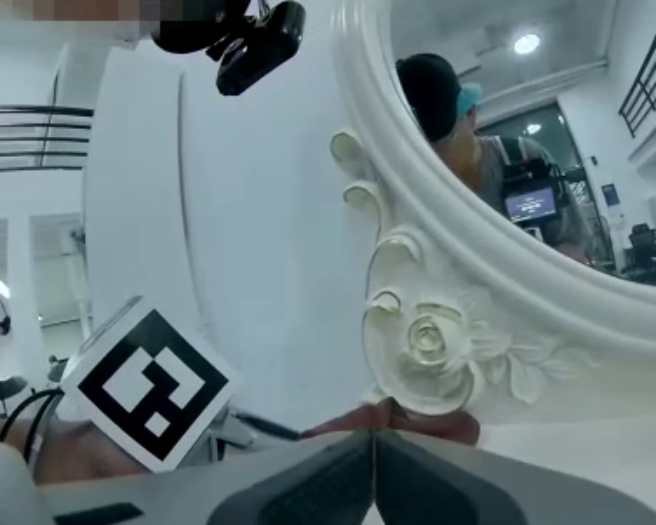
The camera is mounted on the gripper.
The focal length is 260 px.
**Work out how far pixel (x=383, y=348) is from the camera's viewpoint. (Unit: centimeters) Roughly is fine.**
Estimated at 26 cm.

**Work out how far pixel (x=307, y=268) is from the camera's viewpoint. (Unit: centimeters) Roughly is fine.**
Estimated at 39 cm.

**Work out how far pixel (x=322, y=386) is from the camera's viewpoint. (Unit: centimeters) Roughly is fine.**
Estimated at 38 cm.

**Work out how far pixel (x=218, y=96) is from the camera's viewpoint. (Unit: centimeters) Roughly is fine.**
Estimated at 58 cm.

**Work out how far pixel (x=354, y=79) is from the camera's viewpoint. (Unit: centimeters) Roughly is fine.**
Estimated at 27 cm.

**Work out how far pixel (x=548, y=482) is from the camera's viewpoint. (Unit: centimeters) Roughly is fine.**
Estimated at 4 cm.

